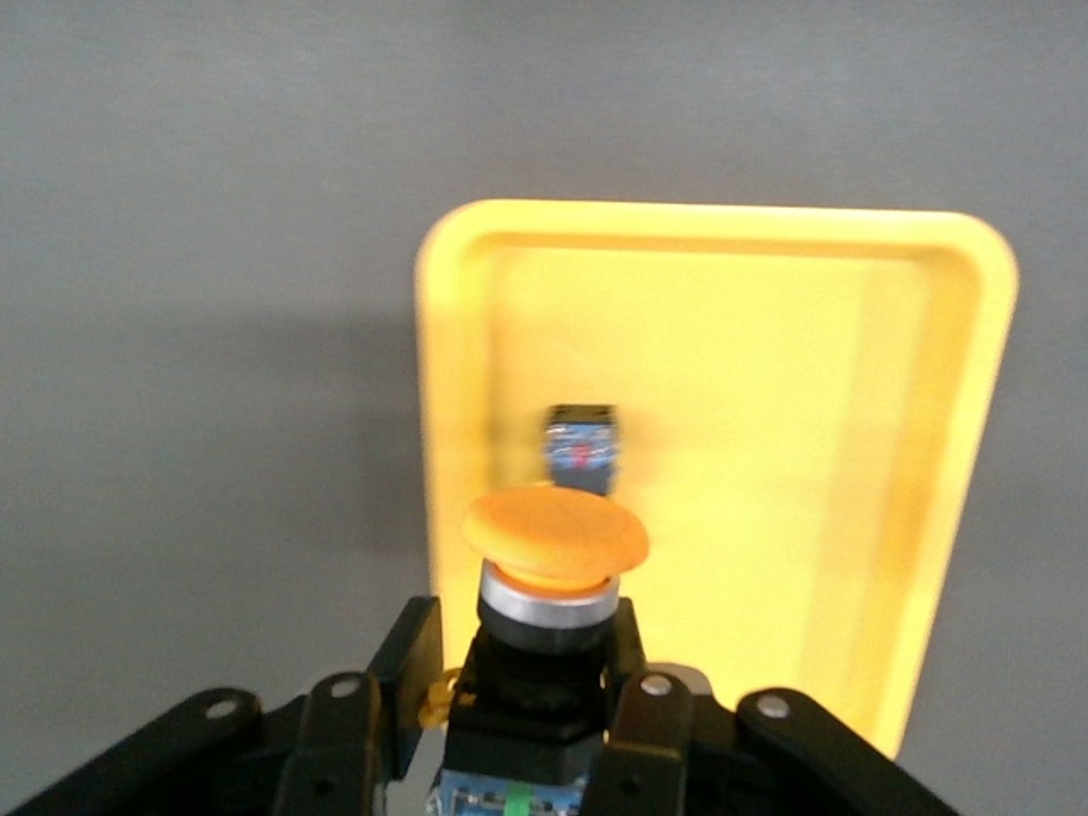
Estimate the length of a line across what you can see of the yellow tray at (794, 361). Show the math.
Physical span ≈ 27.2 cm
Edge pixels: (422, 379), (964, 492)
Apparent span = √((964 - 422)² + (492 - 379)²) = 554 px
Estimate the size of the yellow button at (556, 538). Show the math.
Physical span ≈ 3.7 cm
Edge pixels: (468, 538), (646, 538)
Apparent span = 646 - 468 = 178 px
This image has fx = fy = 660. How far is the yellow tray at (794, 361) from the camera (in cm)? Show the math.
Depth = focal length × physical span / apparent span = 660 × 27.2 / 554 = 32.4 cm
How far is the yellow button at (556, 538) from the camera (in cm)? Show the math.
Depth = focal length × physical span / apparent span = 660 × 3.7 / 178 = 13.7 cm
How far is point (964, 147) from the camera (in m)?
0.295
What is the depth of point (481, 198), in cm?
32.1
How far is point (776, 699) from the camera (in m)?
0.109
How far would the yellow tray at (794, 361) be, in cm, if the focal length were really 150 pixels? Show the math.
Depth = focal length × physical span / apparent span = 150 × 27.2 / 554 = 7.4 cm
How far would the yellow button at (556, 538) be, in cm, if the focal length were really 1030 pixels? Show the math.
Depth = focal length × physical span / apparent span = 1030 × 3.7 / 178 = 21.4 cm
